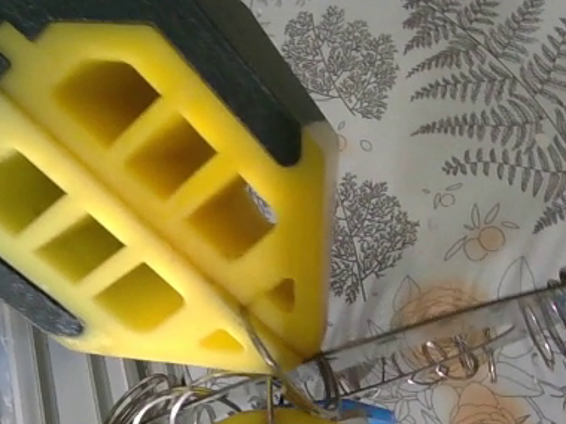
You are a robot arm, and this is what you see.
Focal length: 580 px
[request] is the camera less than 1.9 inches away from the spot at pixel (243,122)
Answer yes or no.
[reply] No.
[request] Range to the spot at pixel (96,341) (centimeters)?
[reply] Roughly 8.8 centimeters.
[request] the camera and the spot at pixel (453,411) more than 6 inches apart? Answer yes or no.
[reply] Yes.
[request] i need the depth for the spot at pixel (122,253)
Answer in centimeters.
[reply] Roughly 8.1 centimeters.
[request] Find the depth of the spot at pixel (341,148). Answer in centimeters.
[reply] Roughly 27.5 centimeters.
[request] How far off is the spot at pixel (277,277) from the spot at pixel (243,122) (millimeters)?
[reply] Roughly 24 millimeters.
